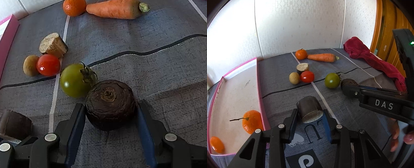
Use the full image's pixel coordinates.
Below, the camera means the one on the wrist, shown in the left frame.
what's the real distance the dark round root located at (x=110, y=104) to the surface at (x=143, y=98)
Report lengths in cm.
Answer: 3.2 cm
Of the two, the surface at (x=11, y=77) and the dark round root located at (x=110, y=104), which one is farther back?
Answer: the surface at (x=11, y=77)
Give the depth of the surface at (x=143, y=98) relative to the camera. Report lengths in cm.
Answer: 13.0 cm
Quick one: depth of the surface at (x=34, y=134)? Report lengths in cm.
Answer: 14.8 cm
When you look at this picture and think about how far things are from the camera, which would you say is nearer, the surface at (x=152, y=25) or the surface at (x=112, y=151)?
Answer: the surface at (x=112, y=151)
Depth to the surface at (x=115, y=40), please. Report lengths in cm.
Answer: 17.6 cm
Camera distance of the surface at (x=149, y=108)? Report lengths in cm.
Answer: 12.4 cm
I'd like to know the distance between the surface at (x=34, y=134) and the surface at (x=152, y=25). Report lengths in cm.
Answer: 18.3 cm
